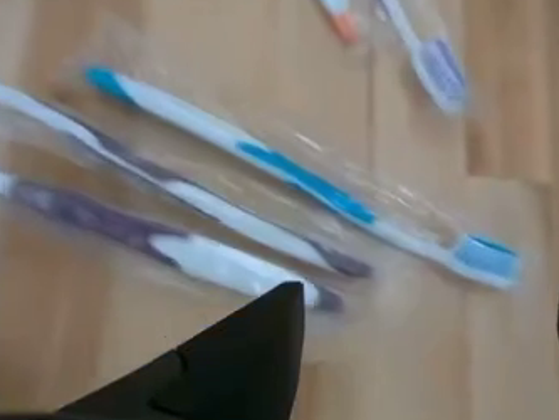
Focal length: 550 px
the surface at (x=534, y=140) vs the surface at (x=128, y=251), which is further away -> Farther: the surface at (x=534, y=140)
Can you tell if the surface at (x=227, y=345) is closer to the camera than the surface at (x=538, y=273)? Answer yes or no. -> Yes.
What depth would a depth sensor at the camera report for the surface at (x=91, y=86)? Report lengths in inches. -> The surface at (x=91, y=86) sits about 8.5 inches away.
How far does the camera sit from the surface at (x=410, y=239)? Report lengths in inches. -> That's 8.7 inches.
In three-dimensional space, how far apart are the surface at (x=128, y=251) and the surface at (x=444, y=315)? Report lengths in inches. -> Approximately 4.9 inches.
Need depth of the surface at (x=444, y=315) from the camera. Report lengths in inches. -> Approximately 8.6 inches.
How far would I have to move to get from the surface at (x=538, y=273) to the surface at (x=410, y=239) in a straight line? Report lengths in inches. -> Best guess: 2.5 inches.
